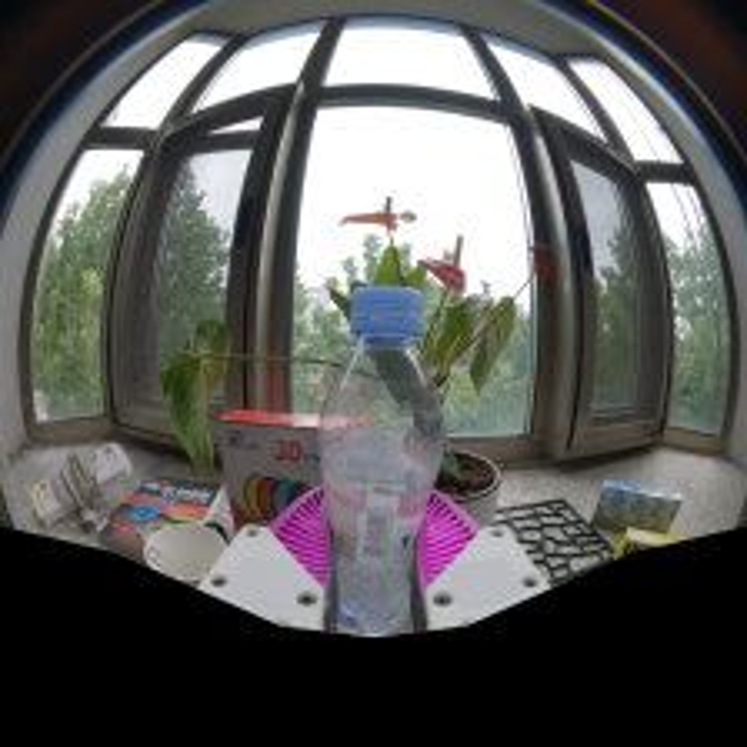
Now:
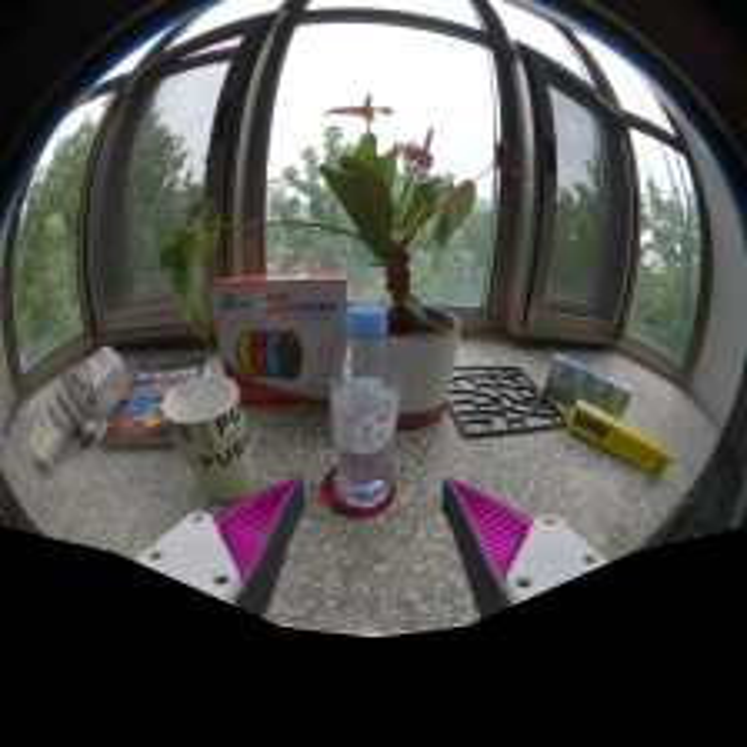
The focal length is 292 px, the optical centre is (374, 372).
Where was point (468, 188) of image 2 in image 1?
[507, 308]
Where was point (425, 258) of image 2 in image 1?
[462, 386]
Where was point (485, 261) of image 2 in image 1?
[526, 382]
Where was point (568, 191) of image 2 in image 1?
[605, 284]
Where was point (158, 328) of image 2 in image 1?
[176, 438]
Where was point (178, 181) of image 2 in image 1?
[202, 284]
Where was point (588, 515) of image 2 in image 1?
out of view
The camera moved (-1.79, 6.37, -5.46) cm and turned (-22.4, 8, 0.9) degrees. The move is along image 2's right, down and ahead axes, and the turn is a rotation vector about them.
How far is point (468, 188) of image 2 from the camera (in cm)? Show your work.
Same point in image 1: (507, 308)
Lens distortion: too large to triangulate
Depth ≈ 38.5 cm
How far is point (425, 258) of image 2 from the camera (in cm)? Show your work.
Same point in image 1: (462, 386)
Lens distortion: too large to triangulate
Depth ≈ 74.1 cm
